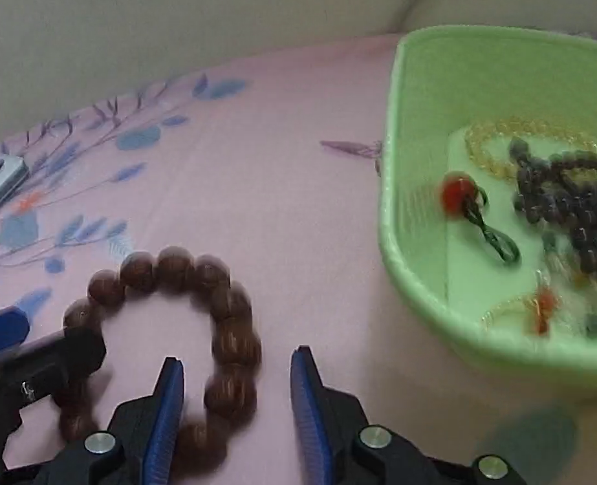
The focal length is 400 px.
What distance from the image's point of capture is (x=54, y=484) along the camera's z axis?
0.054m

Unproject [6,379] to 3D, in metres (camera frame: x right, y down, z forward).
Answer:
(-0.083, 0.039, 0.086)

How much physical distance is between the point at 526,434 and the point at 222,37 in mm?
319

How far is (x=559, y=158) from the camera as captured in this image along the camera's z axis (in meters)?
0.141

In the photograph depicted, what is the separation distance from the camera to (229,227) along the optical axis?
18.3 cm

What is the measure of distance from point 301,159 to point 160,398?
0.487ft

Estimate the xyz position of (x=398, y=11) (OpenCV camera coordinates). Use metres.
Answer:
(0.082, -0.174, 0.259)

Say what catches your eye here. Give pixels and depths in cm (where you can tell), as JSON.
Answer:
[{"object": "dark cord", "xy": [504, 246]}, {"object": "pale yellow strand", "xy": [522, 133]}, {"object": "green tray", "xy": [418, 282], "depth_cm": 7.6}]

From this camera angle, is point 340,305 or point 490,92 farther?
point 490,92

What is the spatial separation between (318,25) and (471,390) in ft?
0.890

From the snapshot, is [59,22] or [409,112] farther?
[59,22]

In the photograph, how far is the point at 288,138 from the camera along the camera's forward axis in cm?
22.5

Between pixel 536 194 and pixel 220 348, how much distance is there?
5.31 inches

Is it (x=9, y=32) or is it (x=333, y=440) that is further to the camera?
(x=9, y=32)

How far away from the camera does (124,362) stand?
5.57 inches

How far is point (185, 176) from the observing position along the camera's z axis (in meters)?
0.221

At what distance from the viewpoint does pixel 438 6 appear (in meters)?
0.250

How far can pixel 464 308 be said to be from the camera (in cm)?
12.7
